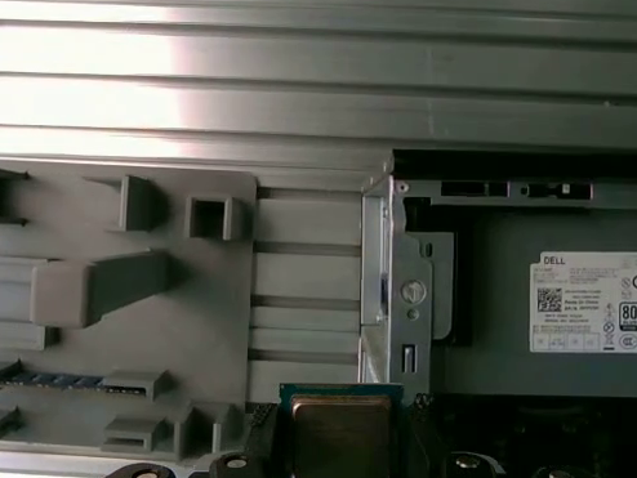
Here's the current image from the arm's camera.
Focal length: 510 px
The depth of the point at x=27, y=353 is thirty-eight centimetres.
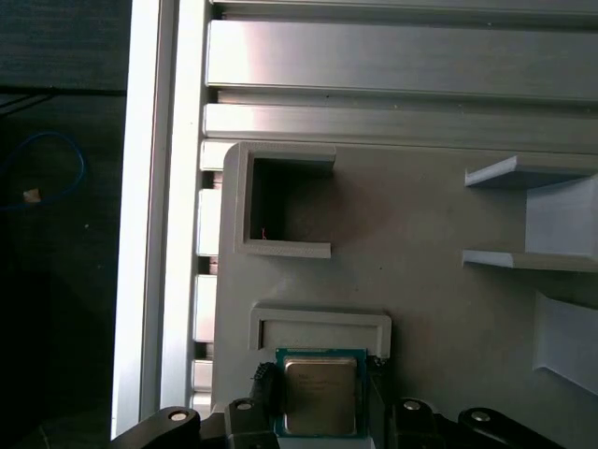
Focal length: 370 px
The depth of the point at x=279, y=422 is fifteen centimetres.
